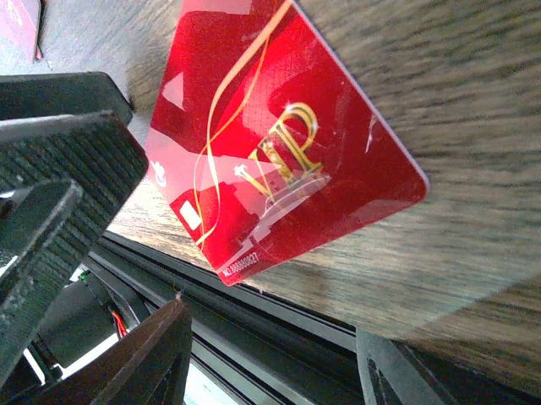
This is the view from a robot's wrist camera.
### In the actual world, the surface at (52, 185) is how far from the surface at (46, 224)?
0.009 m

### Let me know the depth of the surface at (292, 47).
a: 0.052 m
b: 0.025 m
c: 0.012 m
a: 0.052 m

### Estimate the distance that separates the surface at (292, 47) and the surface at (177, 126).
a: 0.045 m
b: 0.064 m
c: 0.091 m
a: 0.045 m

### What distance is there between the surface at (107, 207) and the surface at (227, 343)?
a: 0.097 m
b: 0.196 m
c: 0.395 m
a: 0.097 m

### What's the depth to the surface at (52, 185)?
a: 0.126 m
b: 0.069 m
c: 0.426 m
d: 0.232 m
b: 0.069 m

